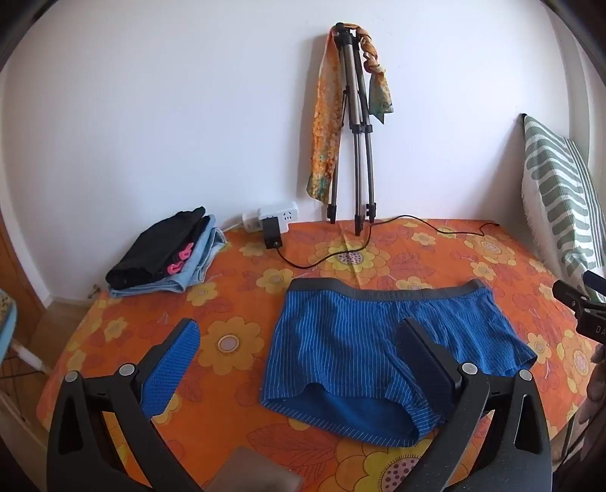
From the viewpoint of this photo, the point at (379, 119) is 470 mm away.
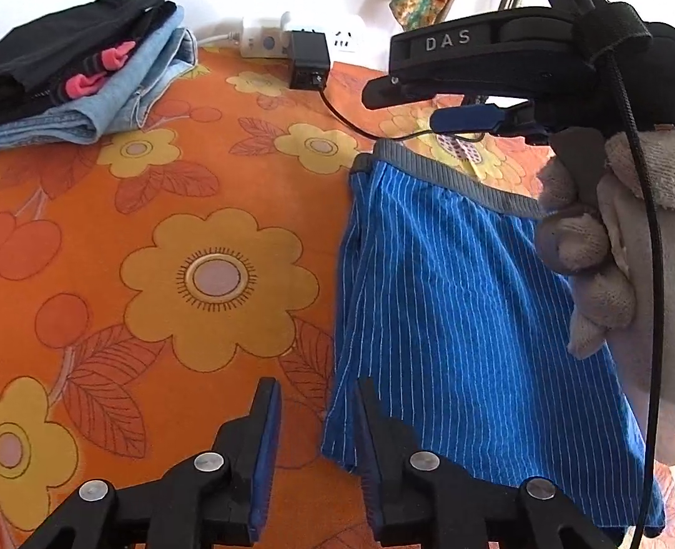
From the viewpoint of this photo, the point at (144, 107) is 286 mm away.
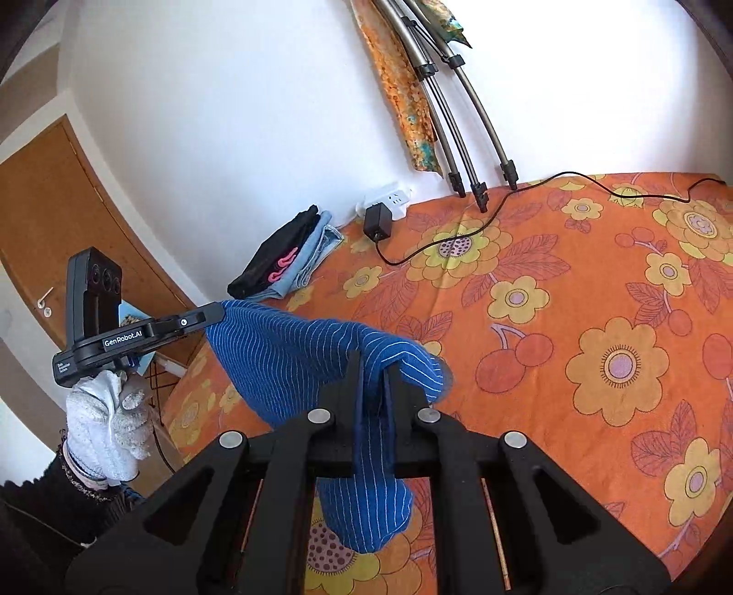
From the viewpoint of this photo, the point at (510, 392) is 213 mm away.
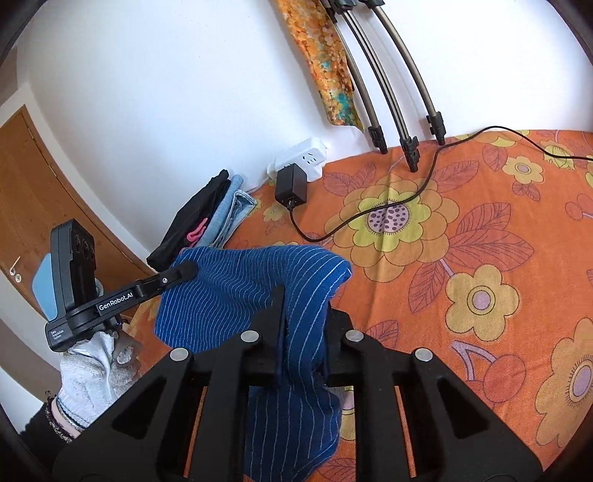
From the viewpoint of this photo, the point at (450, 241) is 194 mm away.
